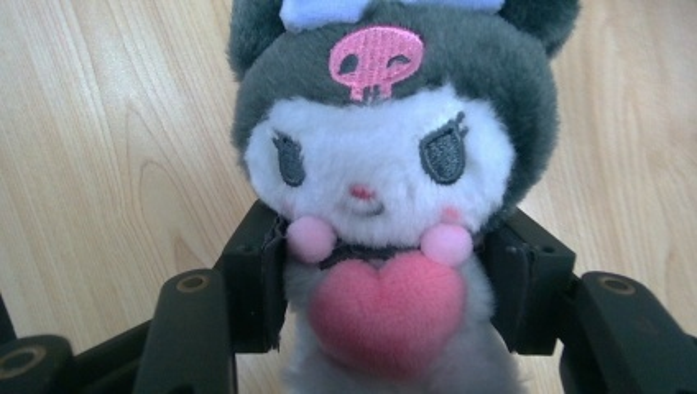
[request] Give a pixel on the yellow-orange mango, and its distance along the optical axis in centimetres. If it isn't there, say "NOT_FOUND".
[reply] NOT_FOUND
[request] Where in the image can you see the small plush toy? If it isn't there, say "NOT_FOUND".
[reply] (373, 204)
